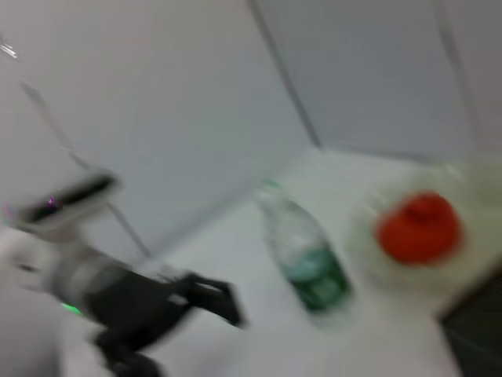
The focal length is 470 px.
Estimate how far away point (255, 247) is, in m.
0.749
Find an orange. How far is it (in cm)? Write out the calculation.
Position in the image: (420, 228)
Endpoints: (387, 254), (453, 209)
Span in the image = sqrt((453 - 387)^2 + (254 - 209)^2) = 80 px
Physical span ≈ 8.8 cm
Distance = focal length * physical span / span in the image = 470 * 8.8 / 80 = 51.7 cm
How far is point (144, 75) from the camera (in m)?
0.837
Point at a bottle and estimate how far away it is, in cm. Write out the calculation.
Position in the image: (306, 260)
Endpoints: (275, 260), (323, 232)
Span in the image = sqrt((323 - 275)^2 + (260 - 232)^2) = 56 px
Physical span ≈ 5.7 cm
Distance = focal length * physical span / span in the image = 470 * 5.7 / 56 = 47.8 cm
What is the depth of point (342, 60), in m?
0.762
